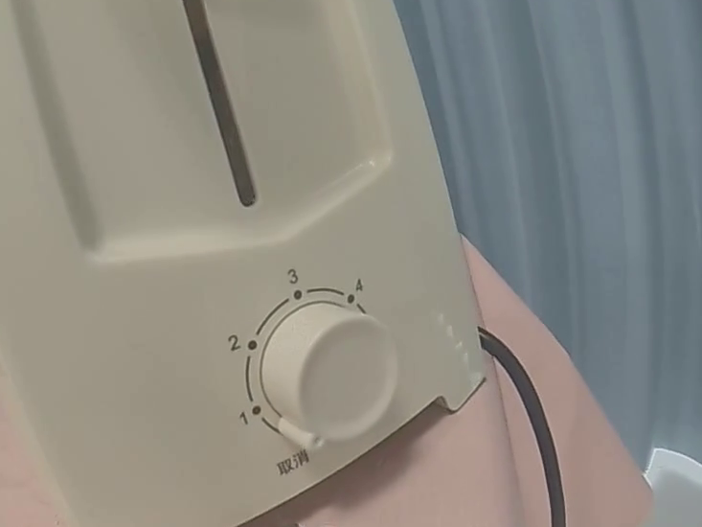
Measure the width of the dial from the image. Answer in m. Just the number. 0.03
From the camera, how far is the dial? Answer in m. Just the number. 0.10
